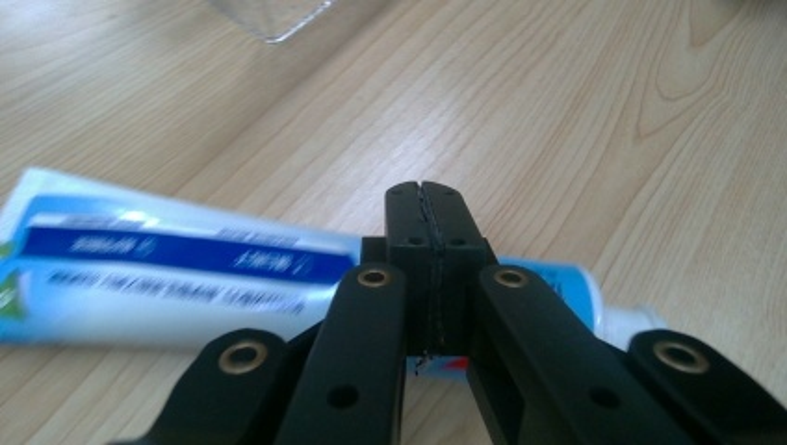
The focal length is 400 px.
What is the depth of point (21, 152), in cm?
15.3
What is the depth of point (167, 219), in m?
0.122
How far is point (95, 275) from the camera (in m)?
0.116
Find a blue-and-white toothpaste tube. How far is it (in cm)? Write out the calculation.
Position in the image: (140, 269)
Edges: (176, 345), (181, 202)
Apparent span = √((181 - 176)² + (345 - 202)²) = 143 px
Actual span ≈ 4.3 cm
Depth = focal length · actual span / apparent span = 400 · 4.3 / 143 = 12.0 cm
